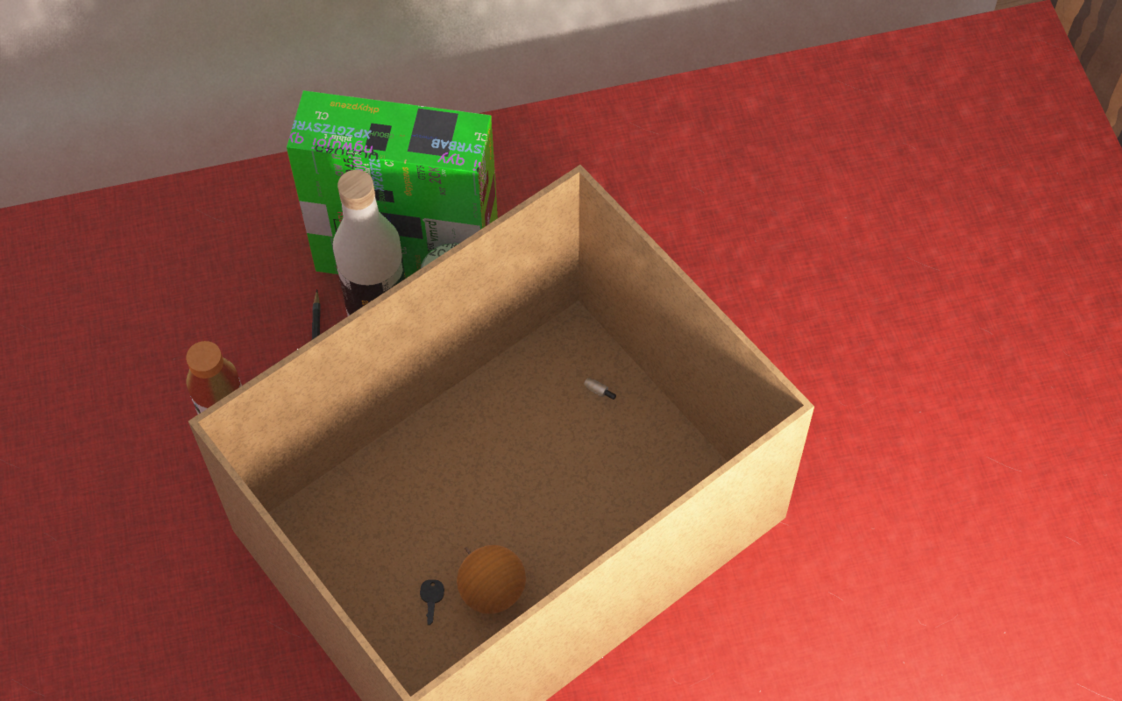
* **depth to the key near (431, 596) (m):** 1.59
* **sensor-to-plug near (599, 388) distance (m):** 1.68
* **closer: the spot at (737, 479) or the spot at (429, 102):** spot at (737, 479)
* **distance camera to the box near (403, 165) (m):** 1.57
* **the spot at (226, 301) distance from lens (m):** 1.74
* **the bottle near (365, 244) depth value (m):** 1.58
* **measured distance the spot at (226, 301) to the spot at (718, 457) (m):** 0.50
